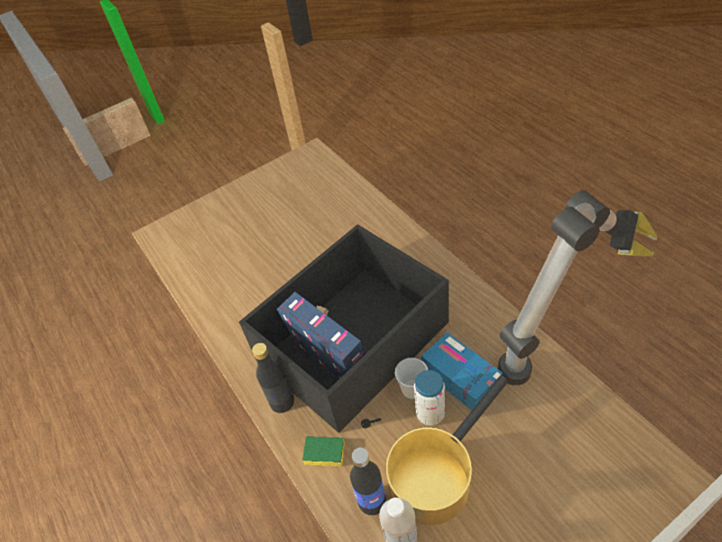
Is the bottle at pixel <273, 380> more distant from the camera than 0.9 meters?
yep

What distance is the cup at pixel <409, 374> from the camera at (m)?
about 1.43 meters

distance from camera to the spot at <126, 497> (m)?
about 2.02 meters

